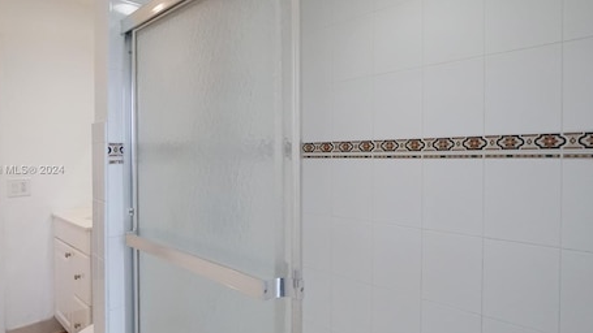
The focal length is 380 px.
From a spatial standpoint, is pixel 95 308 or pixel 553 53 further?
pixel 95 308

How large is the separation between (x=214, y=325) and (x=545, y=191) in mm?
1132

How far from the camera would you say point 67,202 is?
2.83m

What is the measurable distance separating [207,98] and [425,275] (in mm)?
1067

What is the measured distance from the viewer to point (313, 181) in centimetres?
200

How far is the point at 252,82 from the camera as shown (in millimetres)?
1015

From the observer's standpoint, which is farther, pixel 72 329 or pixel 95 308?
pixel 72 329

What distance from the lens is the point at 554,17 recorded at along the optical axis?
116 centimetres

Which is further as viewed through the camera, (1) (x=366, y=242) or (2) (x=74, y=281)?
(2) (x=74, y=281)

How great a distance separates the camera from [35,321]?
2.69 metres

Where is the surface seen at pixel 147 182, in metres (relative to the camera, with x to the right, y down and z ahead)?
(-0.57, 0.06, 1.50)

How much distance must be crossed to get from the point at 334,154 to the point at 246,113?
922 millimetres

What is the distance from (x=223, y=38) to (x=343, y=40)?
87 centimetres

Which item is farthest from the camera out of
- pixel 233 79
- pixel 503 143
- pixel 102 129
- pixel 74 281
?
pixel 74 281

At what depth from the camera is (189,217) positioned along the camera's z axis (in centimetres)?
129

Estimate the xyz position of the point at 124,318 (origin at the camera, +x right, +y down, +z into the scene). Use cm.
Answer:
(-69, 61, 156)

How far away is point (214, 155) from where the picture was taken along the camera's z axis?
1167 millimetres

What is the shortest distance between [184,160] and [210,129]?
0.19 meters

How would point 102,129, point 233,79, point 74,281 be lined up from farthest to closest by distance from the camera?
point 74,281, point 102,129, point 233,79

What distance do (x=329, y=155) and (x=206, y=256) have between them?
922 millimetres

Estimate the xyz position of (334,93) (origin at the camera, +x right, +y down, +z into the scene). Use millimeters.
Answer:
(190, -363, 1886)

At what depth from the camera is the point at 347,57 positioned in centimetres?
181

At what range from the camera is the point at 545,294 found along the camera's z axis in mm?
1179
